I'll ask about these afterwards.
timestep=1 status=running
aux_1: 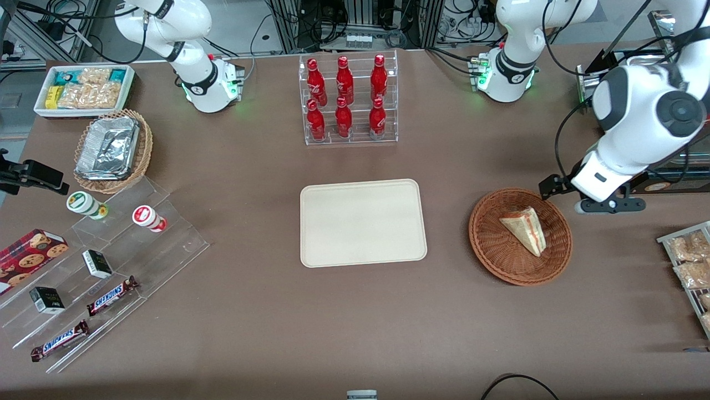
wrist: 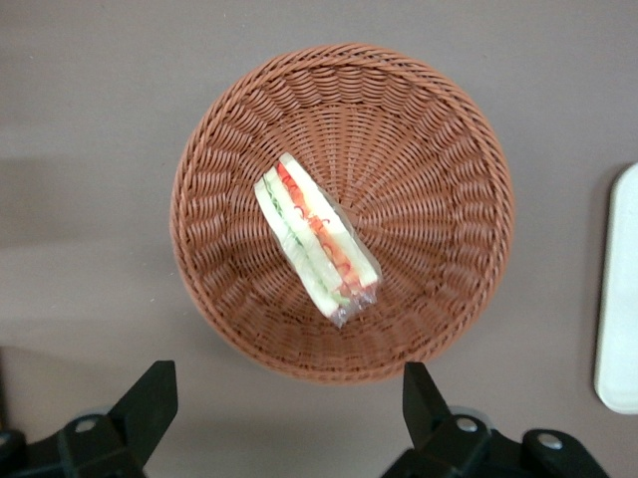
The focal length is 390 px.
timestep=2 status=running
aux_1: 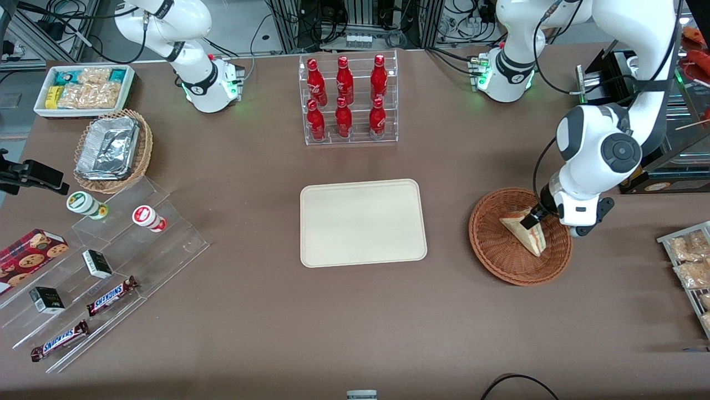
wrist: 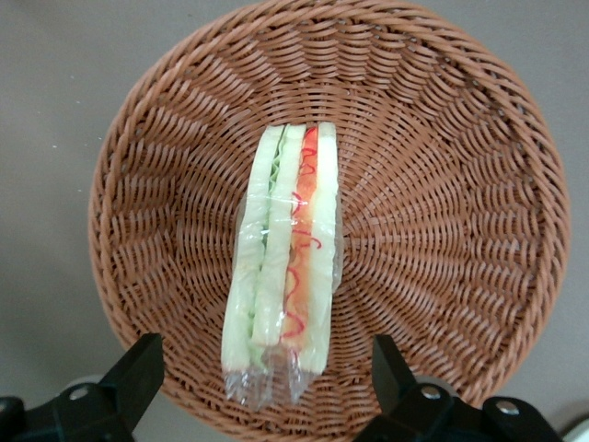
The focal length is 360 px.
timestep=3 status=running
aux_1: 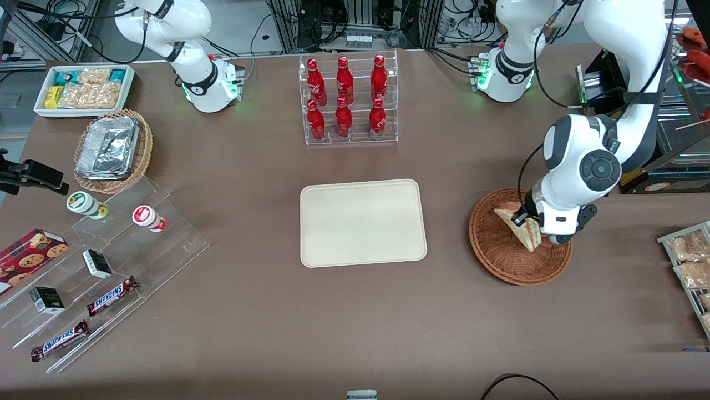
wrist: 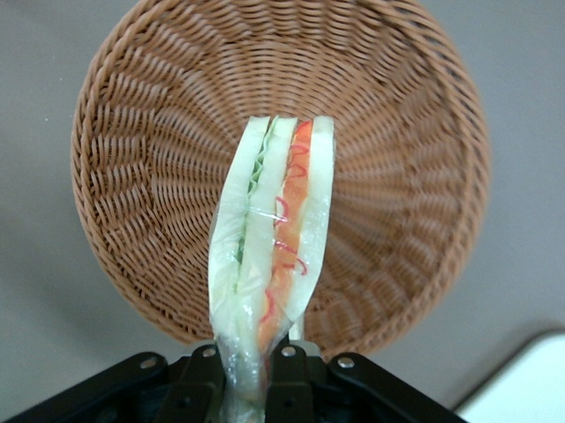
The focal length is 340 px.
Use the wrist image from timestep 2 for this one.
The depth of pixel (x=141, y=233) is 244mm.
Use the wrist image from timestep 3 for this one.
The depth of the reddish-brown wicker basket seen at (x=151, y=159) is 286mm.
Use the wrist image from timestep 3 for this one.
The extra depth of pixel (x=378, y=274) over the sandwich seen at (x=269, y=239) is 134mm.
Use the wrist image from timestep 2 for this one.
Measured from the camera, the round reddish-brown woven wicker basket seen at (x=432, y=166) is 244mm away.
